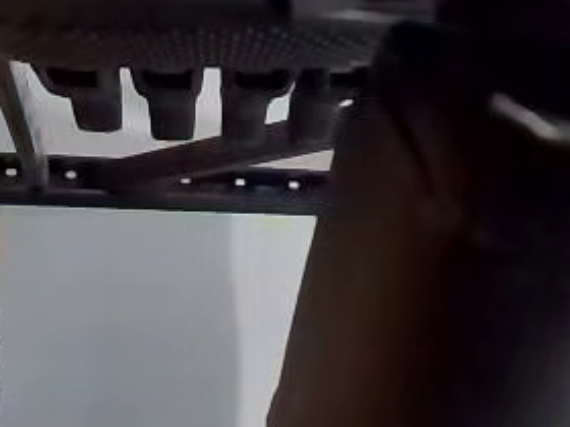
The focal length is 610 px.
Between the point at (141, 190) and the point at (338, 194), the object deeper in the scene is the point at (141, 190).
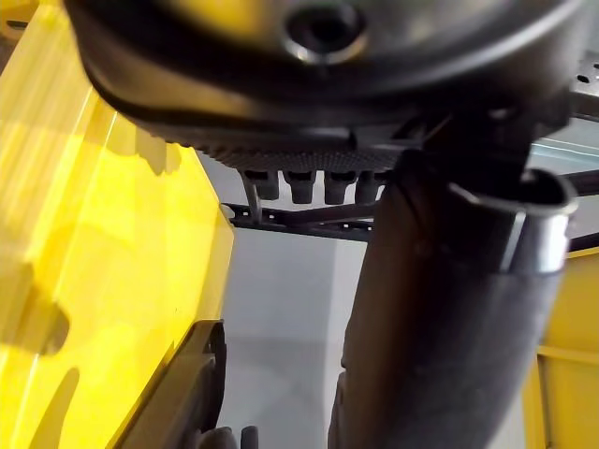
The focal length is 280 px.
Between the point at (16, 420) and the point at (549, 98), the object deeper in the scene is the point at (16, 420).
